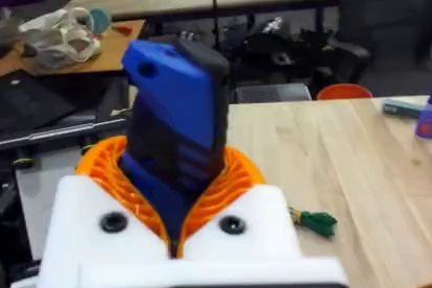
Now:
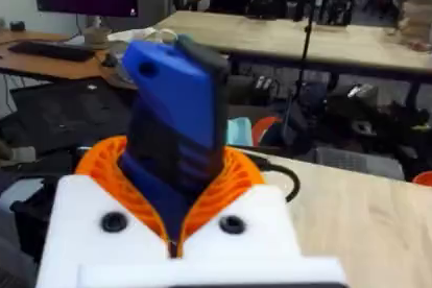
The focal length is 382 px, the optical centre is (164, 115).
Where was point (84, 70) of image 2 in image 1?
[4, 66]
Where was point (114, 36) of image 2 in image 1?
[26, 25]
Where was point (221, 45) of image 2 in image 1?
[137, 10]
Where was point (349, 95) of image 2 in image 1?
[264, 32]
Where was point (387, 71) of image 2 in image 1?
[289, 3]
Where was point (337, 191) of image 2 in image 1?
[250, 123]
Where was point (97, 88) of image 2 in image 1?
[21, 81]
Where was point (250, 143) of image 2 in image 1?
hidden
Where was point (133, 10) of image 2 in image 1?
out of view
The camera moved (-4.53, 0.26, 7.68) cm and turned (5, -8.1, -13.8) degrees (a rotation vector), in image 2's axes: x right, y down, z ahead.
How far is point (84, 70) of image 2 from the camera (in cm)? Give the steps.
Match in image 1: (4, 66)
Lens distortion: small
With the camera's turn undone = (4, 66) rotated by (-5, 8.1, 13.8) degrees = (76, 72)
Parallax in x = 76 - 84 = -8 px, too small to triangulate
Depth ≈ 156.7 cm
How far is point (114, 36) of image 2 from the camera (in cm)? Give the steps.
Match in image 1: (26, 25)
Lens distortion: small
With the camera's turn undone = (26, 25) rotated by (-5, 8.1, 13.8) degrees = (106, 40)
Parallax in x = 106 - 114 = -8 px, too small to triangulate
Depth ≈ 157.2 cm
